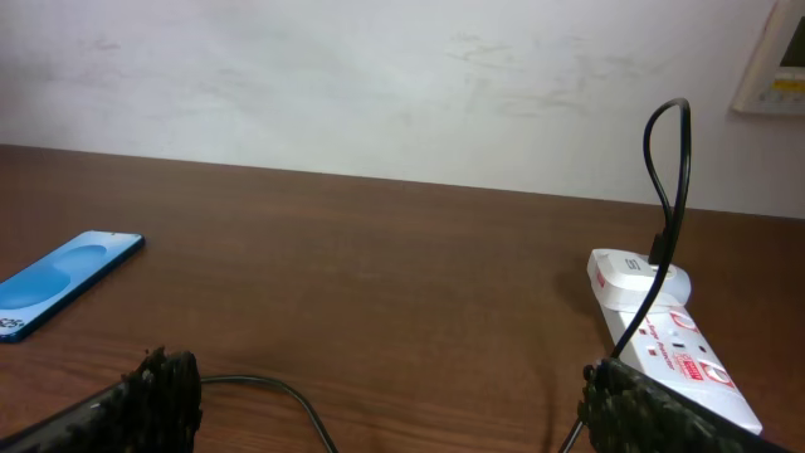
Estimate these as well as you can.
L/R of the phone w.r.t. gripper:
left
